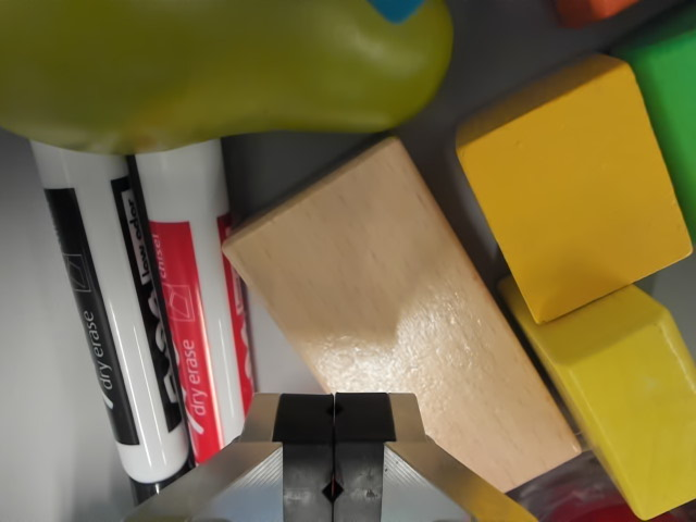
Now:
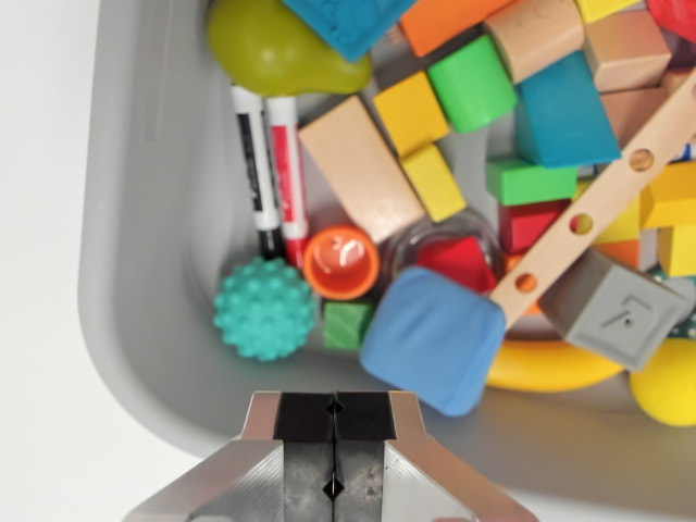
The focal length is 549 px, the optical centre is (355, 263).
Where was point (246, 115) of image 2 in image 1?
[71, 193]
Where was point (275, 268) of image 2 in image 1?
out of view
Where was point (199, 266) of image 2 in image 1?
out of view
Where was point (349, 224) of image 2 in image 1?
hidden
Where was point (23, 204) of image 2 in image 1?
out of view
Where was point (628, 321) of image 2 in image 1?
out of view
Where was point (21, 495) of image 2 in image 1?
out of view
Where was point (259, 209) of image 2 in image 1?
[129, 439]
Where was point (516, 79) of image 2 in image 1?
out of view
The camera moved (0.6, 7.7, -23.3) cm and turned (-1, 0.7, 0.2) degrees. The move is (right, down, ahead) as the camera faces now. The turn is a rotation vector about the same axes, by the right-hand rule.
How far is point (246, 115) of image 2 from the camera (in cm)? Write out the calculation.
Match in image 1: (71, 193)
Lens distortion: small
With the camera's turn undone = (71, 193) rotated by (1, -0.7, -0.2) degrees = (61, 184)
Parallax in x = 61 - 246 = -185 px
Pixels from centre = 61 - 355 = -294 px
Depth = (focal length * move right - pixels from centre * move ahead) / parallax = (549 * 0.6 - (-294) * (-23.3)) / (-185) = (329.4 - 6850.2) / (-185) = -6520.8 / (-185) = 35.2 cm
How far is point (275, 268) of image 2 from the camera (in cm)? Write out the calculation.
Match in image 1: out of view, so can't triangulate
Estimated depth ~ 36.0 cm
